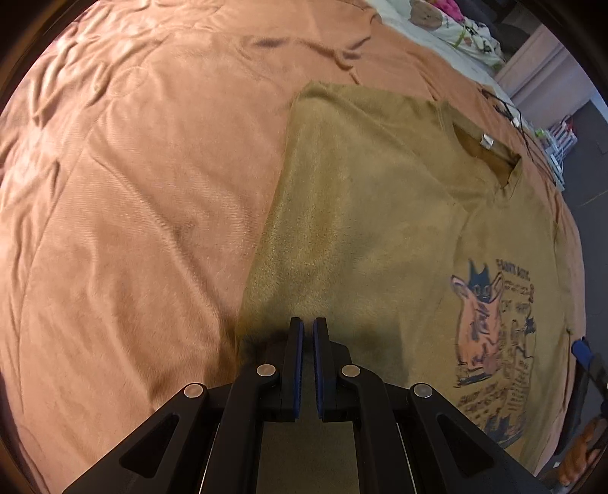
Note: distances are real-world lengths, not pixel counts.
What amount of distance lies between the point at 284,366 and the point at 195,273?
0.074 metres

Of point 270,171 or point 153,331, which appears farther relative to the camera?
point 270,171

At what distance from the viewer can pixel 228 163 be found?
142mm

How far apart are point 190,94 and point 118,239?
13.9 cm

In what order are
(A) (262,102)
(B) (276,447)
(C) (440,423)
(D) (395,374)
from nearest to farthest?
(C) (440,423) < (B) (276,447) < (D) (395,374) < (A) (262,102)

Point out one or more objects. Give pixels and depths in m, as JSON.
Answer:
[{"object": "orange bedspread", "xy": [133, 189], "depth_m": 0.121}, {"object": "tan T-shirt", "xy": [380, 212], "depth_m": 0.153}]

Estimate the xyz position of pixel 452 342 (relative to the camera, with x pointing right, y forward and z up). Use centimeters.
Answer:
(10.9, 14.1, -5.8)

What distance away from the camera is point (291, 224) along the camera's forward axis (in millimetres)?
135

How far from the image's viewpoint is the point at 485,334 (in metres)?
0.153

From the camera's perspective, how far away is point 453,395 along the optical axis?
0.127 meters

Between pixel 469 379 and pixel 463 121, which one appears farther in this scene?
pixel 463 121

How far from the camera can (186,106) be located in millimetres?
143

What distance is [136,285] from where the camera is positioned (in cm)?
10.8

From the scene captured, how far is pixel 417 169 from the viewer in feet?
0.578

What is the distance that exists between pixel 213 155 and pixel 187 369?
13.7 centimetres

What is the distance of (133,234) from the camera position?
11.4 centimetres

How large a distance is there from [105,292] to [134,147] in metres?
0.111

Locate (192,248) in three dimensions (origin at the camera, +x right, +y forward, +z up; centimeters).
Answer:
(-6.4, 12.2, 0.9)
